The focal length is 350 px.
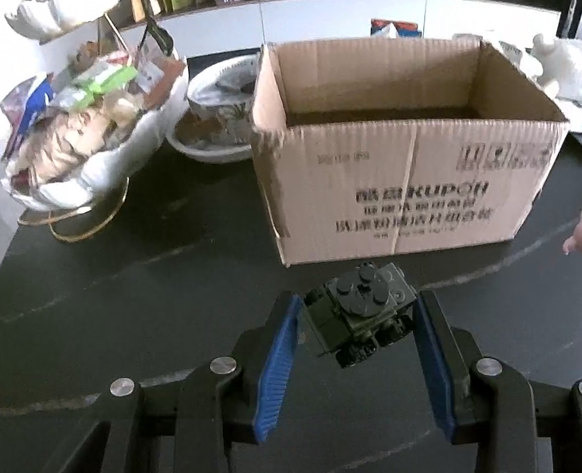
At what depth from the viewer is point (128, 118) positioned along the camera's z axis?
0.333 metres

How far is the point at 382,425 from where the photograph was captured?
0.224 meters

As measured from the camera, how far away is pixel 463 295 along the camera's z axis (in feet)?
0.909

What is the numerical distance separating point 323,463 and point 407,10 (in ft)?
4.627

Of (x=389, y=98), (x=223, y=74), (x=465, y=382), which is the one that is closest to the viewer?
(x=465, y=382)

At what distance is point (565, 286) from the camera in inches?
10.10

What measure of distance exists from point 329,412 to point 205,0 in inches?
58.32

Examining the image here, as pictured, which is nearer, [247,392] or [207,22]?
[247,392]

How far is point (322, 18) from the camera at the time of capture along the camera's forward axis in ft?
3.751

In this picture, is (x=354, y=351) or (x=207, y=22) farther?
(x=207, y=22)

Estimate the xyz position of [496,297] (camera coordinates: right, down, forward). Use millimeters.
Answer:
(180, 59, 268)

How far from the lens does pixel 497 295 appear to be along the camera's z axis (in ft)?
0.884

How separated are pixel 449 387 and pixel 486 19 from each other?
1532 millimetres

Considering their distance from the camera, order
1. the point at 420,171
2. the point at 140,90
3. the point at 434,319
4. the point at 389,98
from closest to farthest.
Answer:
the point at 434,319 < the point at 420,171 < the point at 389,98 < the point at 140,90

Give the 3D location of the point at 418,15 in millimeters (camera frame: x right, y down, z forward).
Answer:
(468, -865, 1092)

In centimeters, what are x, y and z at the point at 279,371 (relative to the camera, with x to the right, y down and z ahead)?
(-0.4, 3.5, 8.7)

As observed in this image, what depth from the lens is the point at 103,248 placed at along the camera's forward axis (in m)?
0.371

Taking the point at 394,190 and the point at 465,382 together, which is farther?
the point at 394,190

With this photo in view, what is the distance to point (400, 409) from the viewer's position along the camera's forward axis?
22.9cm

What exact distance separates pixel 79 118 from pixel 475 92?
0.421 meters

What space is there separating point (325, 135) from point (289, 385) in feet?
0.612

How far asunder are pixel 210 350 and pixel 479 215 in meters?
0.256

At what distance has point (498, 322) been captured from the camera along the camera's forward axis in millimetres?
254
